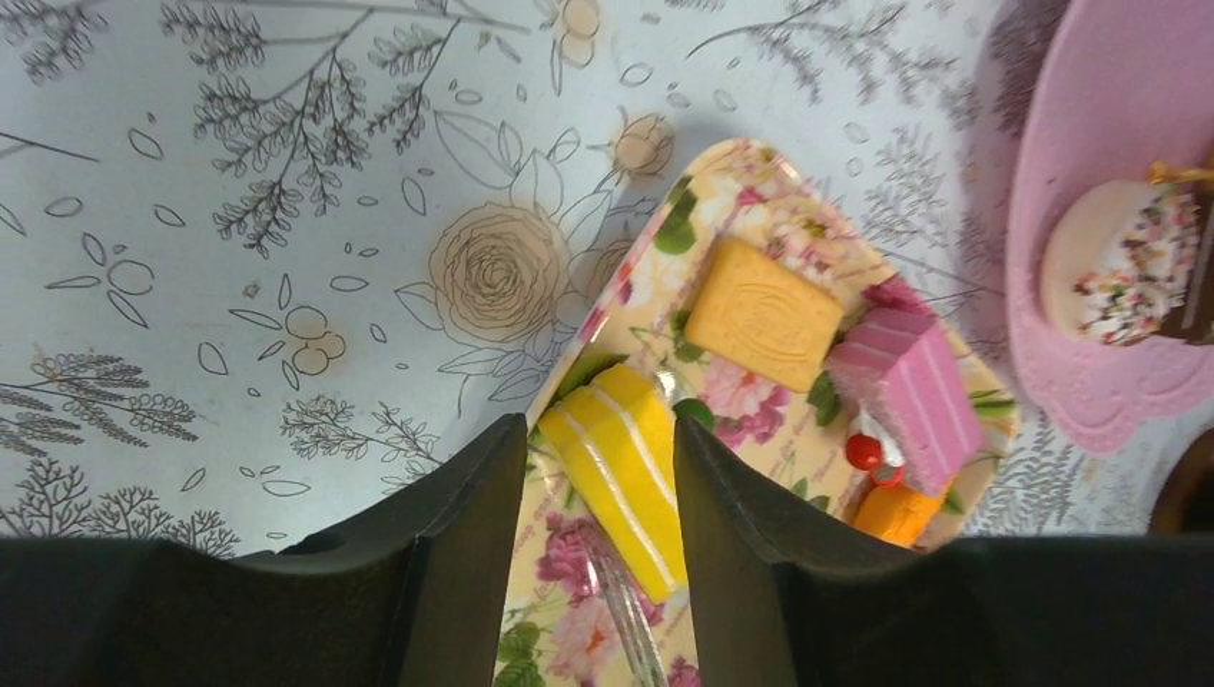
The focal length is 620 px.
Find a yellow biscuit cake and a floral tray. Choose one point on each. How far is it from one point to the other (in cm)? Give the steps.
Yellow biscuit cake: pixel (765, 318), depth ~ 19.9 cm
Floral tray: pixel (739, 193), depth ~ 19.3 cm
Offset across the image ~ 4.0 cm
Depth offset = 19.9 - 19.3 = 0.6 cm
Total distance = sqrt(offset across the image**2 + depth offset**2) = sqrt(4.0**2 + 0.6**2) = 4.0 cm
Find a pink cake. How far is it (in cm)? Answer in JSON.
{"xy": [891, 365], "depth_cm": 20.4}
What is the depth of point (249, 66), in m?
0.135
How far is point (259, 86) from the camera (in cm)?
13.6
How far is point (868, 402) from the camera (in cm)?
21.6
